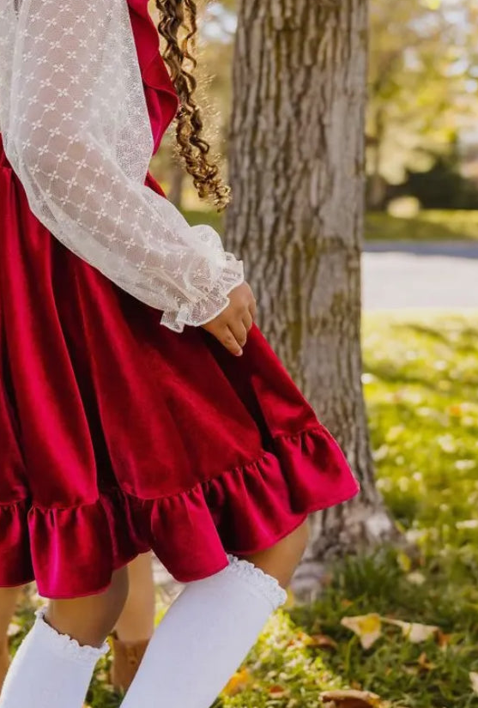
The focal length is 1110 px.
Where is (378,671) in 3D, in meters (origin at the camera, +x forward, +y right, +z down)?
(2.83, 0.34, 0.78)

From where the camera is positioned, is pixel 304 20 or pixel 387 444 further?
pixel 387 444

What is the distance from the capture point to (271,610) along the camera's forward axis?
6.22 feet

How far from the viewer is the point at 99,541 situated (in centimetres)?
177

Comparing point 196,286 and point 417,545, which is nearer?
point 196,286

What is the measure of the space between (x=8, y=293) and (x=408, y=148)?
30.2 m

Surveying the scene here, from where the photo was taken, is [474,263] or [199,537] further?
[474,263]

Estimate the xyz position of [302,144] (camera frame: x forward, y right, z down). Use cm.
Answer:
(322, 19, -61)

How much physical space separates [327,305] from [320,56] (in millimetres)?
733

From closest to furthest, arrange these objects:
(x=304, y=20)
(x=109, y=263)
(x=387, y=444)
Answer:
(x=109, y=263) < (x=304, y=20) < (x=387, y=444)

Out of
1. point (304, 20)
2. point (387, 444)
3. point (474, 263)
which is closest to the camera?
point (304, 20)

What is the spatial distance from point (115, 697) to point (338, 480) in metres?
1.06

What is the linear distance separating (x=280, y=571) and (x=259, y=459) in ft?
0.70

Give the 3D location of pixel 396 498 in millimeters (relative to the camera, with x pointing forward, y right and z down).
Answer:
(3976, 552, 501)

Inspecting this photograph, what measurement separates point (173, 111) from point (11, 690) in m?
1.02

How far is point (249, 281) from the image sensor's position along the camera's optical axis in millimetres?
3359

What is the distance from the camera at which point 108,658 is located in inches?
111

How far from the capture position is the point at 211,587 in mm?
1883

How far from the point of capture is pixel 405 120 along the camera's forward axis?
2916 cm

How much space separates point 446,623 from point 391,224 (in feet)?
76.6

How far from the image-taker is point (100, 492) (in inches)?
71.2

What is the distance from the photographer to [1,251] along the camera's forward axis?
1.81 m

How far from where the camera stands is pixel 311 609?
313 cm
